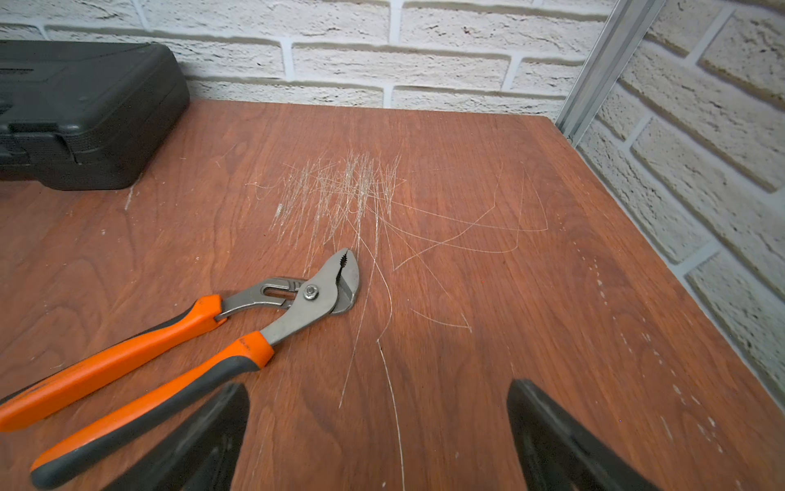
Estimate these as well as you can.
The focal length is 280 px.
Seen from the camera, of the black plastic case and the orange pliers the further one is the black plastic case.
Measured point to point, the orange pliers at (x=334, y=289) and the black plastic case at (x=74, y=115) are 24.7 centimetres apart.
